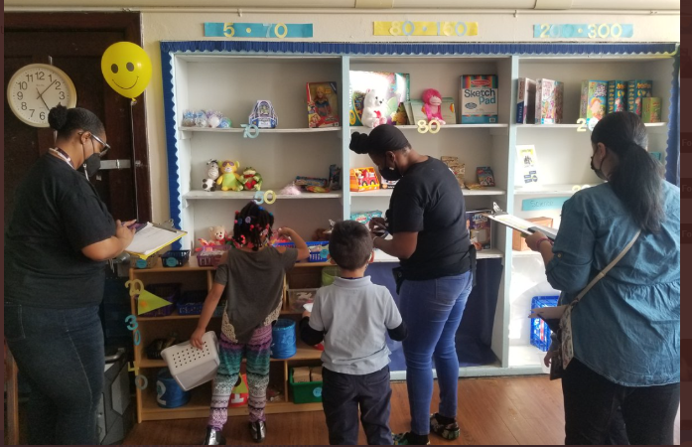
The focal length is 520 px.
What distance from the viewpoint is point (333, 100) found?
304cm

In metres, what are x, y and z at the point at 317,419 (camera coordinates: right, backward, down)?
(-0.15, -2.70, 1.02)

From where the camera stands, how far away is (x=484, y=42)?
2861mm

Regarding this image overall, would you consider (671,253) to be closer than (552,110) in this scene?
Yes

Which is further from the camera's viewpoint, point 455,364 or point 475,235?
point 475,235

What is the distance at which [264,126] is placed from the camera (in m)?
2.93

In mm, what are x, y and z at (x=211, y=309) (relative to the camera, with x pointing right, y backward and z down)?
(-612, -2367, 392)

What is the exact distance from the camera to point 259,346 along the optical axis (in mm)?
2430

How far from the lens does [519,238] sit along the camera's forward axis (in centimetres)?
323

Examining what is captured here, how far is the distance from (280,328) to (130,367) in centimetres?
86

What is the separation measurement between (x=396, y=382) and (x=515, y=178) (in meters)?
1.44

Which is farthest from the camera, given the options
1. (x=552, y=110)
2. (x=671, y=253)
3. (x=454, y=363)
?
(x=552, y=110)

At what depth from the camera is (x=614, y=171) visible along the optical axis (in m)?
1.46

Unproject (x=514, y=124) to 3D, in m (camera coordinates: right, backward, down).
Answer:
(0.96, -2.94, -0.56)

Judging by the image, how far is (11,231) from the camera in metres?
1.71

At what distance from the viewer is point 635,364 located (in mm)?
1410

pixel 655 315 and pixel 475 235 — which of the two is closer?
pixel 655 315

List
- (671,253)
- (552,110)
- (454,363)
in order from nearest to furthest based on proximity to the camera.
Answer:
(671,253) < (454,363) < (552,110)

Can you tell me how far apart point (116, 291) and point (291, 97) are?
1.50m

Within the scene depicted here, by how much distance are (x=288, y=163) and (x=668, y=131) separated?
7.31ft

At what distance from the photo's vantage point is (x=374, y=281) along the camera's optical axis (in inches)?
124

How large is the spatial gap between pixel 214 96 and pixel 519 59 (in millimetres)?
1802

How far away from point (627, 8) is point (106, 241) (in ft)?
9.61
